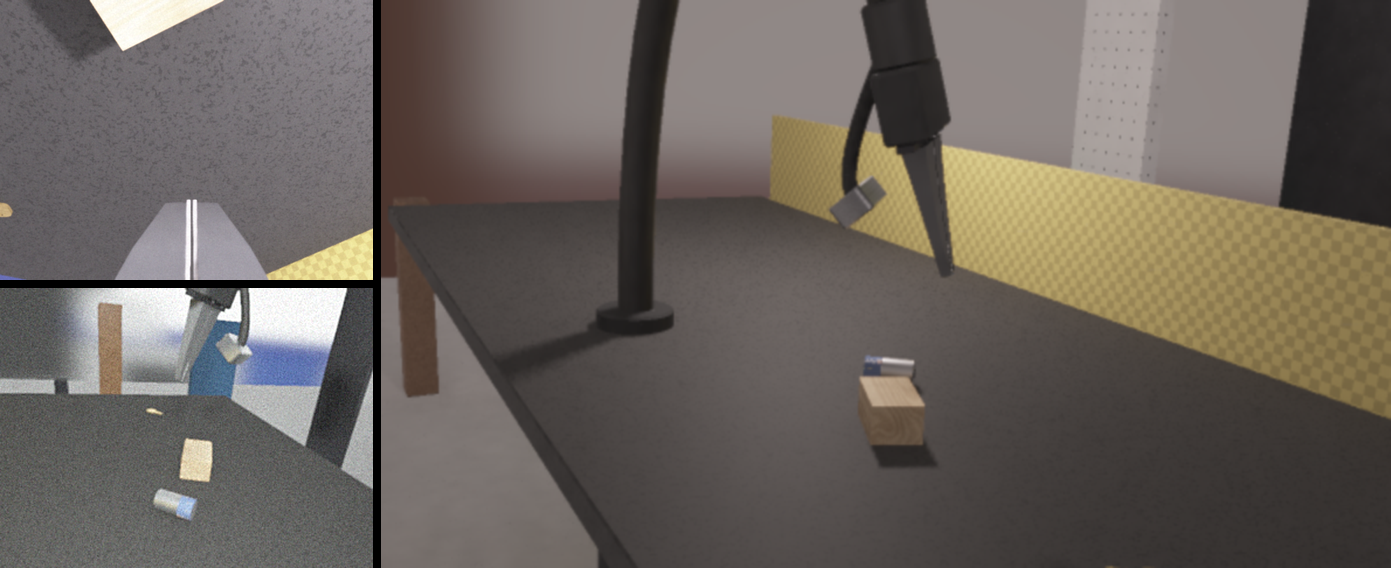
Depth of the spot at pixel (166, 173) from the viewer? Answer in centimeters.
I'd say 29 cm.

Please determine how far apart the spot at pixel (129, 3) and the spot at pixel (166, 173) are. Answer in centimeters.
18 cm

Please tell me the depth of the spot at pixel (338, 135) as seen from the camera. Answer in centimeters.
I'd say 27 cm.

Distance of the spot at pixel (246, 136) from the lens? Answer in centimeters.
26 cm from the camera.

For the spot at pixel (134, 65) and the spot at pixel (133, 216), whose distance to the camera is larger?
That's the spot at pixel (133, 216).

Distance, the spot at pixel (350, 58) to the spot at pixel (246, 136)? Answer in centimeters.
Estimated: 11 cm.

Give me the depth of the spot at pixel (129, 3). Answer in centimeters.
I'd estimate 14 cm.

